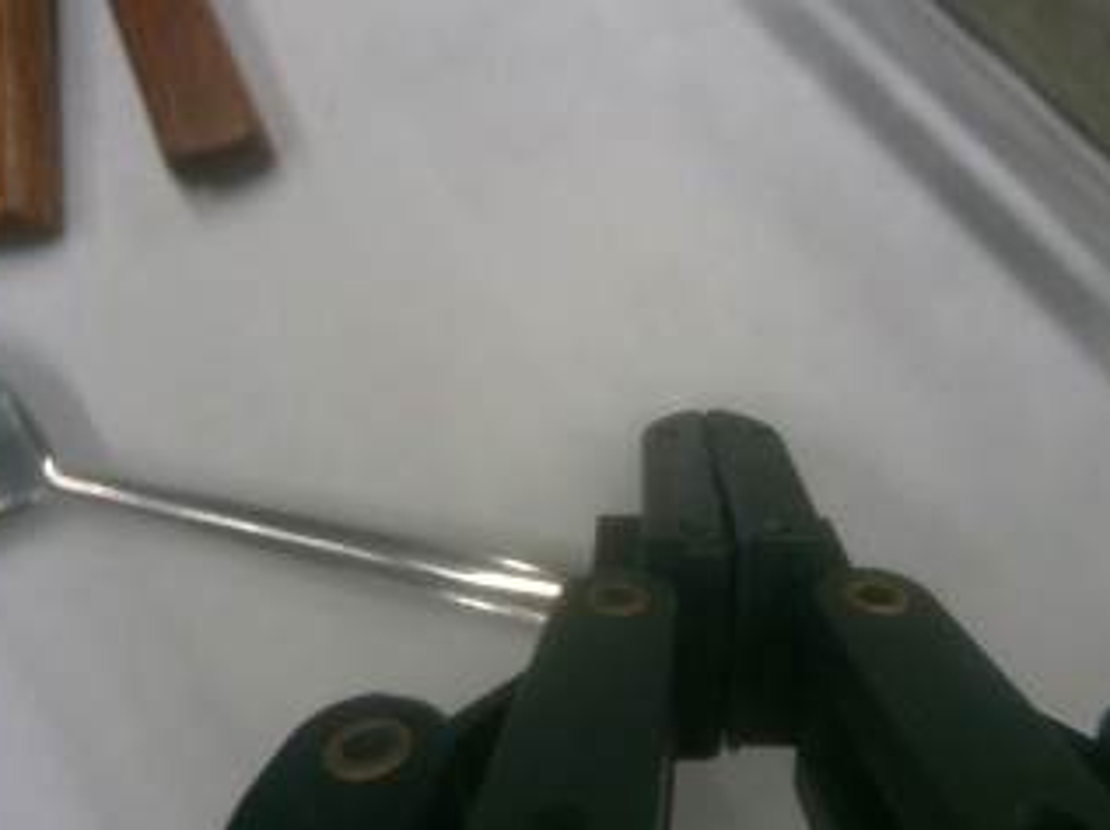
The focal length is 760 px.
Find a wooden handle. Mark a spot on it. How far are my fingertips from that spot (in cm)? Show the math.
Where the fingertips would meet: at (696, 464), depth: about 11.2 cm
Wooden handle: at (208, 127), depth: about 12.1 cm
Forward = object depth - fingertip depth = 12.1 - 11.2 = 0.9 cm
Right of the fingertips: about -7.7 cm
Down from the fingertips: about -5.4 cm
Distance = sqrt(forward^2 + right^2 + down^2) = sqrt(0.9^2 + (-7.7)^2 + (-5.4)^2) = 9.4 cm
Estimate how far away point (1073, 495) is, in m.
0.111
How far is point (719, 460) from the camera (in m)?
0.087
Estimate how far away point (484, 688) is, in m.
0.110
